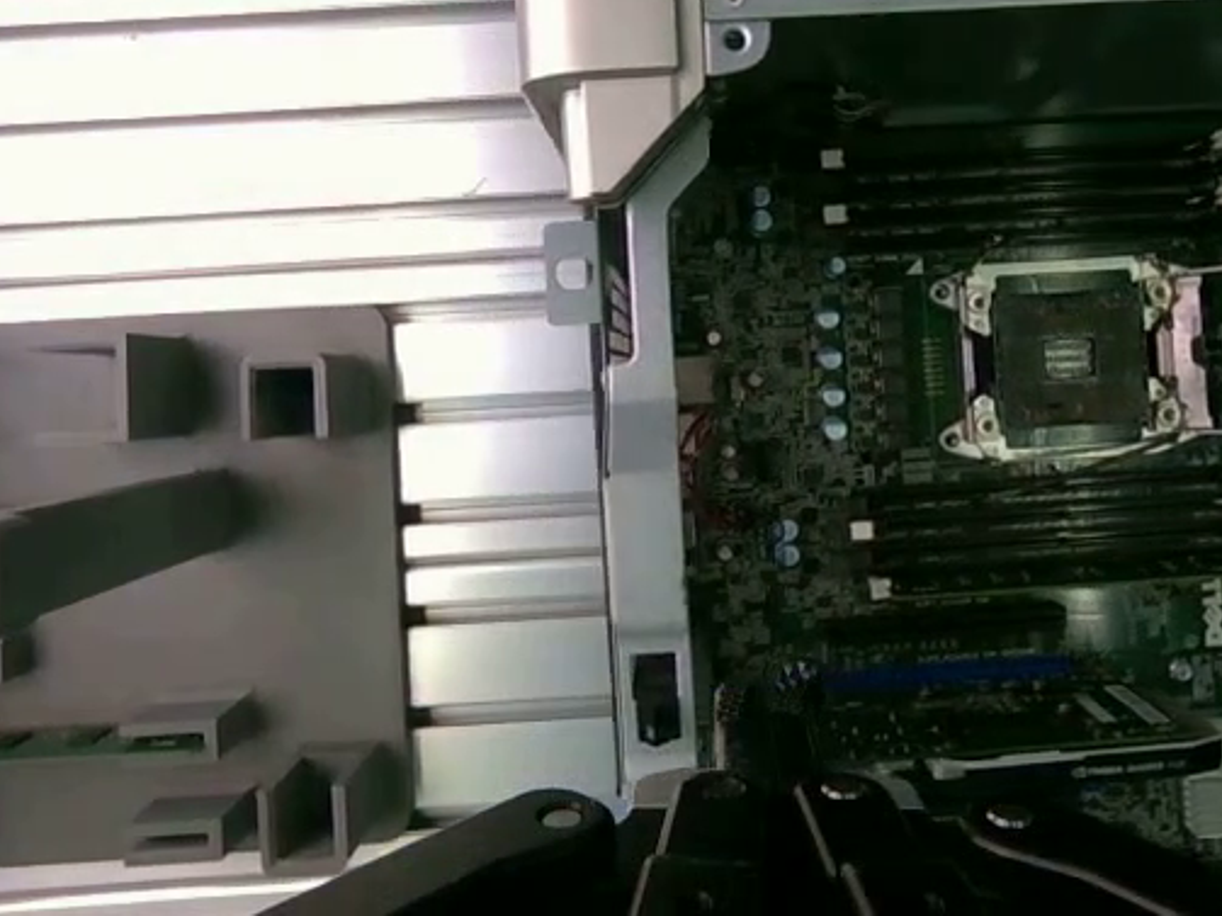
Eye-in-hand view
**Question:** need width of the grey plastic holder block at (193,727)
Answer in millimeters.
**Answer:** ~22 mm

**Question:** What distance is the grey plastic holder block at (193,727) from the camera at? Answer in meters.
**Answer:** ~0.346 m

